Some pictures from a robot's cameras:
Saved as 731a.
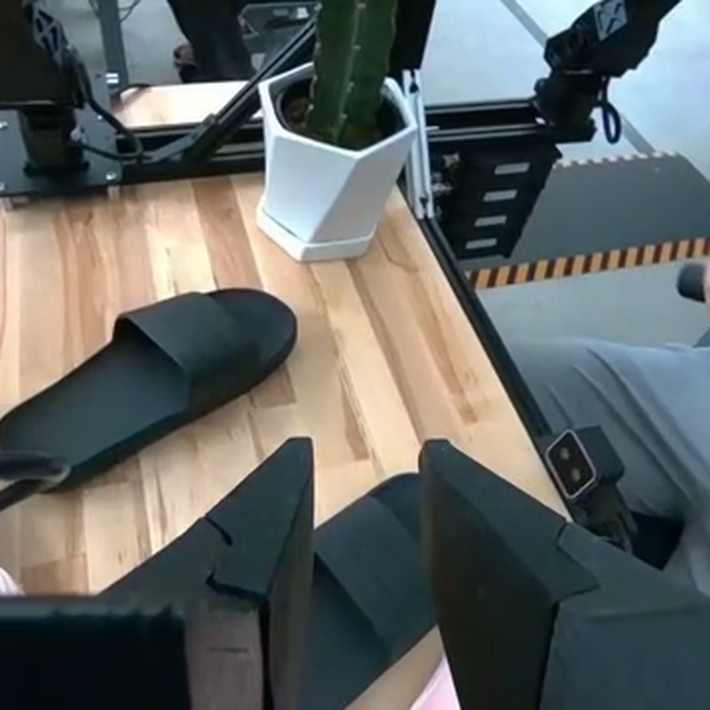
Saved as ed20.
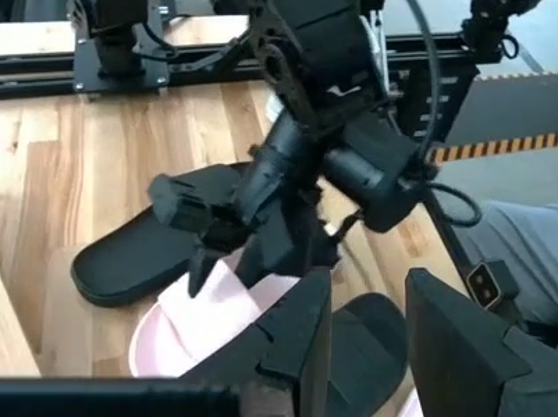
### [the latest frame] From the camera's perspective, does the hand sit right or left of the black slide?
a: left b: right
b

